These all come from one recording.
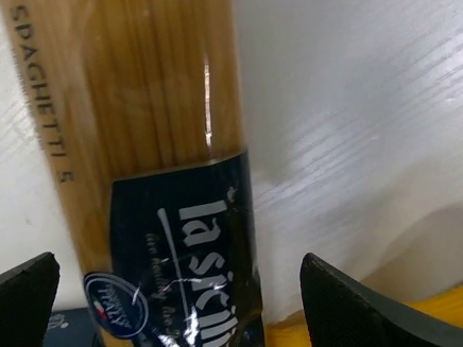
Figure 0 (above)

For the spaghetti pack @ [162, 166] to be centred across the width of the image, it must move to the right.
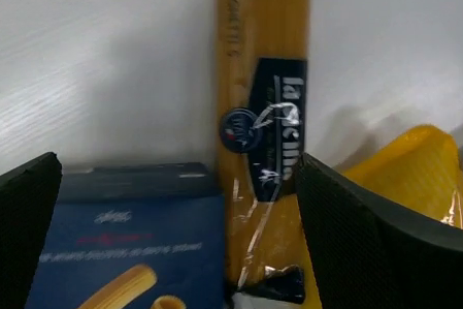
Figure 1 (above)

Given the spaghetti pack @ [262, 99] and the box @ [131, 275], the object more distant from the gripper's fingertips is the spaghetti pack.
